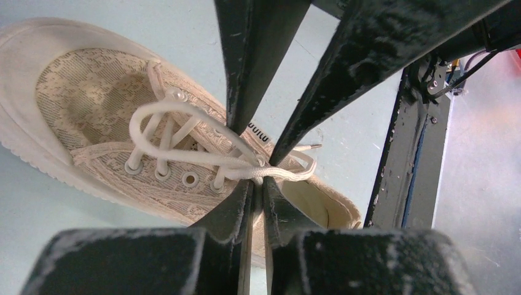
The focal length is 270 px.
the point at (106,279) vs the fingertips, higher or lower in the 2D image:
lower
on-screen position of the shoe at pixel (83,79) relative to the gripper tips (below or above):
above
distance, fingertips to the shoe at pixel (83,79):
11.1 cm
